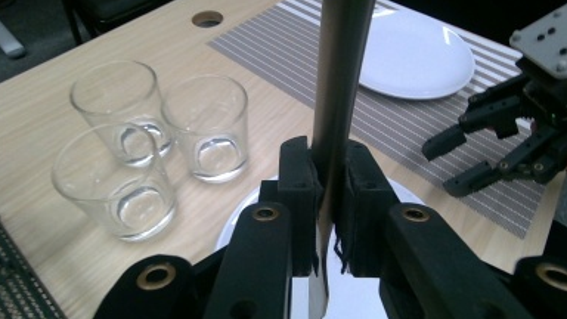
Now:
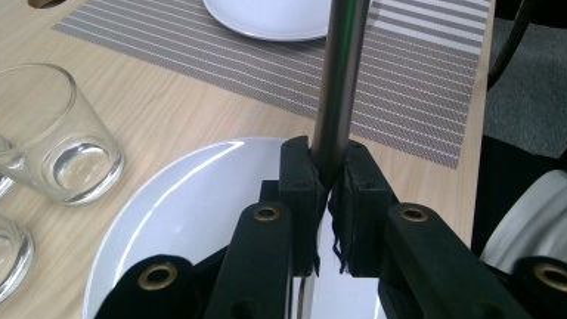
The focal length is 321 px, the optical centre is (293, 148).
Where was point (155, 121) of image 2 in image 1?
[275, 134]
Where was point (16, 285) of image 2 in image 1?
[162, 229]
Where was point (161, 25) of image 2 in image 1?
[289, 59]
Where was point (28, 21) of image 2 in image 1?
[190, 35]
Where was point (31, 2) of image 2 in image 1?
[193, 20]
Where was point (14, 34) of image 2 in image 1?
[179, 43]
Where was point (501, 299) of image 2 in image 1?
on the gripper
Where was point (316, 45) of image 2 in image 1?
[417, 105]
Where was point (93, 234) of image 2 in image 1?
[218, 208]
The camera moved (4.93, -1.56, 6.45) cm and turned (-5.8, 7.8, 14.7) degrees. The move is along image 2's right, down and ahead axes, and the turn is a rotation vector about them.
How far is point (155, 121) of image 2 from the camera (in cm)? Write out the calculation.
Same point in image 1: (275, 134)
Lens distortion: small
With the camera's turn undone = (275, 134) rotated by (5.8, -7.8, -14.7) degrees = (223, 112)
Disparity in x = 223 - 155 = 68 px
Pixels from centre = 223 - 293 = -70 px
Depth = (focal length * move right - pixels from centre * move ahead) / disparity = (321 * 4.93 - (-70) * 6.45) / 68 = (1582.53 - (-451.5)) / 68 = 2034.03 / 68 = 29.9 cm
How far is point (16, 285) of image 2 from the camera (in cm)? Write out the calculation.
Same point in image 1: (162, 229)
Lens distortion: small
With the camera's turn undone = (162, 229) rotated by (5.8, -7.8, -14.7) degrees = (135, 237)
Disparity in x = 135 - 16 = 119 px
Pixels from centre = 135 - 293 = -158 px
Depth = (focal length * move right - pixels from centre * move ahead) / disparity = (321 * 4.93 - (-158) * 6.45) / 119 = (1582.53 - (-1019.1)) / 119 = 2601.63 / 119 = 21.9 cm
